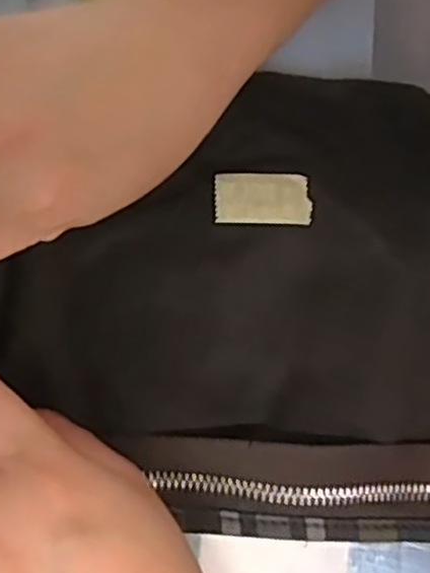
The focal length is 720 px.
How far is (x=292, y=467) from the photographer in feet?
0.83

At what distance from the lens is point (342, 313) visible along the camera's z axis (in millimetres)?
272

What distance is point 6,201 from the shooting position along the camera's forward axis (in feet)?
0.64

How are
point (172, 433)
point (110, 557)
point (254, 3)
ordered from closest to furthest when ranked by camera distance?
point (110, 557)
point (254, 3)
point (172, 433)

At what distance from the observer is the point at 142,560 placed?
0.20 meters

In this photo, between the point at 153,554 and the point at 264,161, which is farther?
the point at 264,161

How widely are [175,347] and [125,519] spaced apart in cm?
7.0

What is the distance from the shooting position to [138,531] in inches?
8.00

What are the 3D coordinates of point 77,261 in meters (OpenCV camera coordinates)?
(-0.049, -0.009, 0.251)

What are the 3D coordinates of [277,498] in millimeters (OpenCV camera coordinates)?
(20, 69, 252)

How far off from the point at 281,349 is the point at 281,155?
2.77 inches

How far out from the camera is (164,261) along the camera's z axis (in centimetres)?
25.9

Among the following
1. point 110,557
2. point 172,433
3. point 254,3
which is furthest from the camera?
point 172,433

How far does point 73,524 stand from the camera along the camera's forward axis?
19.2 centimetres

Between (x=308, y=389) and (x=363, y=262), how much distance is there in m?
0.05

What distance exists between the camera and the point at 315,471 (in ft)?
0.83

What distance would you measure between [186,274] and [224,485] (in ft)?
0.24

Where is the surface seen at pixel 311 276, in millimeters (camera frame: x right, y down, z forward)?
(35, -5, 270)

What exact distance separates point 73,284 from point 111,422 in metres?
0.05

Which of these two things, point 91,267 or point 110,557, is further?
point 91,267

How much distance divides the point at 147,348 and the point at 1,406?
0.213ft

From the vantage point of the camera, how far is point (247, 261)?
0.27 metres
